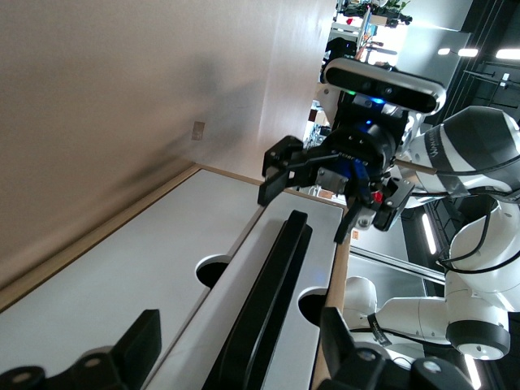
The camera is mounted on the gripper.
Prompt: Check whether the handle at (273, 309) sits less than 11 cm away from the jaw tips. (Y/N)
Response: Y

